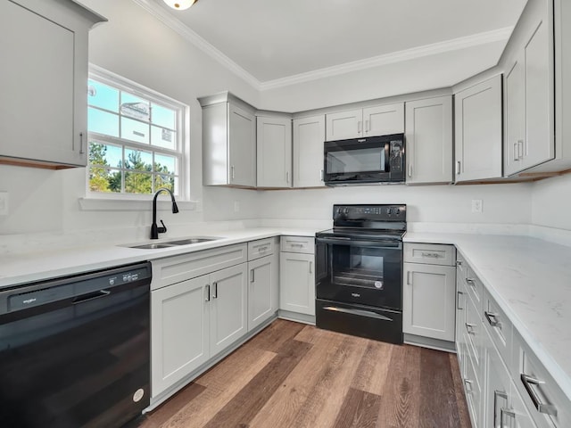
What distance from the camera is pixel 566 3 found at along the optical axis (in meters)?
1.16

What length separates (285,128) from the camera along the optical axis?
314 centimetres

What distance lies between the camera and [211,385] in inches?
72.5

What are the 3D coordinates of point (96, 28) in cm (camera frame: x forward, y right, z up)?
(187, -124, 123)

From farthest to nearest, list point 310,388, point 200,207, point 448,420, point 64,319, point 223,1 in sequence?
point 200,207
point 223,1
point 310,388
point 448,420
point 64,319

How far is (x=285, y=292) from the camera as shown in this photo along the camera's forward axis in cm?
287

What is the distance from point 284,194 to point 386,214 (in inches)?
48.7

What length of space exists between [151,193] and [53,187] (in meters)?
0.72

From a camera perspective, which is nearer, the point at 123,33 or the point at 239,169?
the point at 123,33

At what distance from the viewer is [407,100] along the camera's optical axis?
103 inches

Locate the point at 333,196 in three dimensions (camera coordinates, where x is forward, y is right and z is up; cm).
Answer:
(324, 55, 20)

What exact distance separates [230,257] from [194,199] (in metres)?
0.80

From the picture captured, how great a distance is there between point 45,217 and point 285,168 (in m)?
2.13

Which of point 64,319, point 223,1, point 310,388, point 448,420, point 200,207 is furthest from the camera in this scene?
point 200,207

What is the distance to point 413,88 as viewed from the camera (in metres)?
2.97

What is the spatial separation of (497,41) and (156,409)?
395 cm

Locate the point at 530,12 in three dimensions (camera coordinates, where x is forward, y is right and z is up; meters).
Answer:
(1.46, 1.26, 1.04)

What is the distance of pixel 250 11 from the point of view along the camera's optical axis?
2318 millimetres

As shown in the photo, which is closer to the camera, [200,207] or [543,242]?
[543,242]

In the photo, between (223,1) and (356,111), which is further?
(356,111)

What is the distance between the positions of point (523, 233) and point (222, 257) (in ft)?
8.50

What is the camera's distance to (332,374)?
1961 mm

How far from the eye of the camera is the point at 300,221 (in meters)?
3.42
